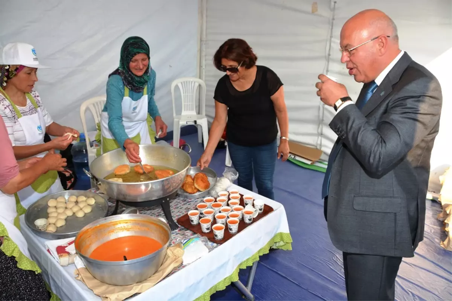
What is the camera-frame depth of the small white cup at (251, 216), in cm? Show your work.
Edges: (250, 207), (250, 223)
Actual span parallel to the image plane ≈ 9.3 cm
Span in pixels = 223 - 207 = 16 px
Focal length ≈ 330 px
Distance = focal length · actual span / span in pixels = 330 · 9.3 / 16 = 191.8 cm
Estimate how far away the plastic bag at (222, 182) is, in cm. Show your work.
Edges: (234, 168), (214, 197)
Actual span parallel to the image plane ≈ 23.5 cm
Span in pixels = √((234 - 214)² + (197 - 168)²) = 35 px
Distance = focal length · actual span / span in pixels = 330 · 23.5 / 35 = 221.6 cm
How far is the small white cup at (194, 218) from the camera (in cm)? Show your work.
Edges: (193, 209), (193, 225)
Actual span parallel to the image plane ≈ 8.5 cm
Span in pixels = 225 - 209 = 16 px
Distance = focal length · actual span / span in pixels = 330 · 8.5 / 16 = 175.3 cm
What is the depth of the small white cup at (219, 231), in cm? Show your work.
Edges: (218, 223), (218, 240)
Actual span parallel to the image plane ≈ 8.6 cm
Span in pixels = 240 - 223 = 17 px
Distance = focal length · actual span / span in pixels = 330 · 8.6 / 17 = 166.9 cm
